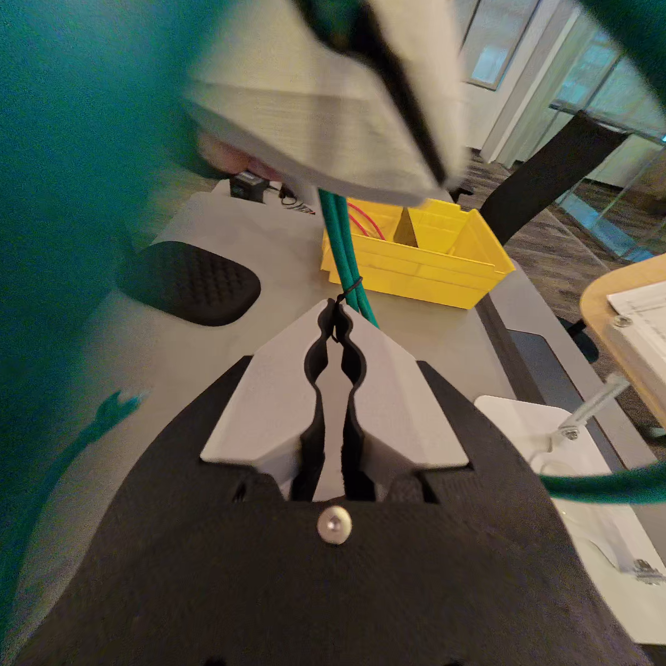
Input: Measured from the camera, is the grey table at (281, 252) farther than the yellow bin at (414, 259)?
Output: Yep
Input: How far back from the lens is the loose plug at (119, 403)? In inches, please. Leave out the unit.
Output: 11.2
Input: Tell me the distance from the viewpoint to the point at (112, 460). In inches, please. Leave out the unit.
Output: 9.9
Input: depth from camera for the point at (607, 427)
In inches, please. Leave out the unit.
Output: 15.7
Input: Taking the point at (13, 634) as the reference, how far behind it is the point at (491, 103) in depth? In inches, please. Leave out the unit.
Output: 154.6
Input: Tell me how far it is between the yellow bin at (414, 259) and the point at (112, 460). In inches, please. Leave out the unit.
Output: 17.0
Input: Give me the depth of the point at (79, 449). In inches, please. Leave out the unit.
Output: 9.9
